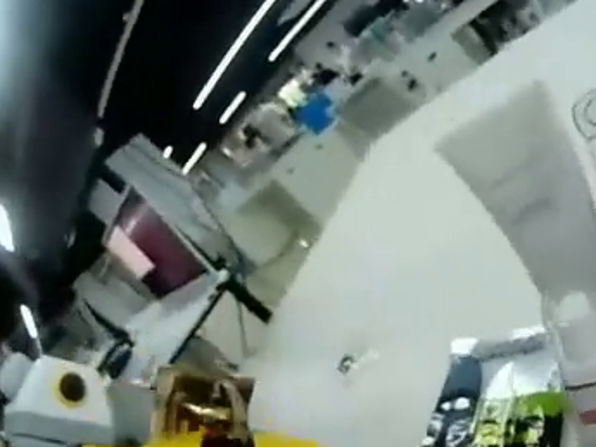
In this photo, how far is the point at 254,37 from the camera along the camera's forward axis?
4.73 metres

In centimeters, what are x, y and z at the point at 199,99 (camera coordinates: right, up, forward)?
(-136.5, 186.2, 504.4)

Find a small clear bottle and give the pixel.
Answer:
(579,351)

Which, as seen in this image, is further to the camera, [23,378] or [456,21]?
[456,21]

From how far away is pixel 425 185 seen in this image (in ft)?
2.08

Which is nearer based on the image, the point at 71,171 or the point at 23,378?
the point at 23,378

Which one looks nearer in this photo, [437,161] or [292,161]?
[437,161]

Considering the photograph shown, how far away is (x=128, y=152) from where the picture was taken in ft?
14.41

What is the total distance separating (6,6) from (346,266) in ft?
8.52

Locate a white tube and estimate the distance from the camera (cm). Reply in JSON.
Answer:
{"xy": [536, 221], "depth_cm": 14.4}

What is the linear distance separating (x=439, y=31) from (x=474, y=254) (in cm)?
249.6

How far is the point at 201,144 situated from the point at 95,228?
78.48 inches

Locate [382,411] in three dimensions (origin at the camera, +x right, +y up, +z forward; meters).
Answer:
(0.086, -0.170, 0.305)

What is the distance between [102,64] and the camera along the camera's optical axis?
288.5 centimetres

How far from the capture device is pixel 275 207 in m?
3.50

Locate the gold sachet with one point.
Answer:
(208, 425)

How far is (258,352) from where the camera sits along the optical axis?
2.036 feet

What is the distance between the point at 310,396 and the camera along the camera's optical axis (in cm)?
40.8

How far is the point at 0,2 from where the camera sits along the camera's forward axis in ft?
4.73

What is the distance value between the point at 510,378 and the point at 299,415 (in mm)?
256
